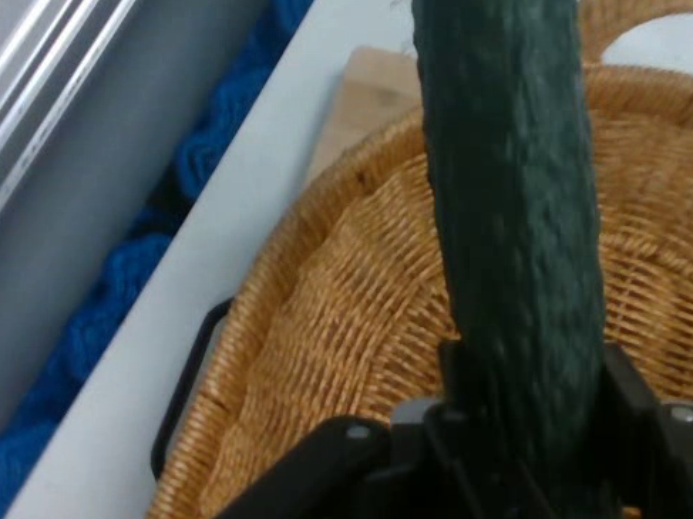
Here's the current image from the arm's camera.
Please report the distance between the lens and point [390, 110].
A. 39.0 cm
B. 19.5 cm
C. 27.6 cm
A
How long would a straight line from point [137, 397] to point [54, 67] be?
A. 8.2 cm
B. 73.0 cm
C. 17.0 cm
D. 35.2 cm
C
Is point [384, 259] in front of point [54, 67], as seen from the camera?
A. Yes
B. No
A
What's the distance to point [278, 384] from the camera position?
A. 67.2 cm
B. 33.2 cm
B
